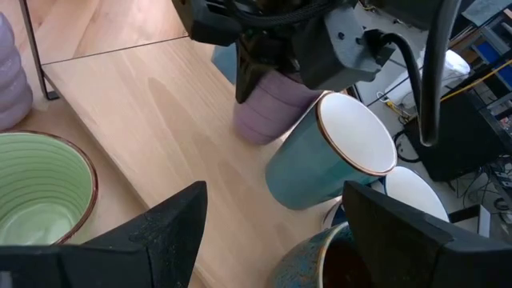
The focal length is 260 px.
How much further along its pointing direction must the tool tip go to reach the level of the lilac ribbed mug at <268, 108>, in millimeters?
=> 177 mm.
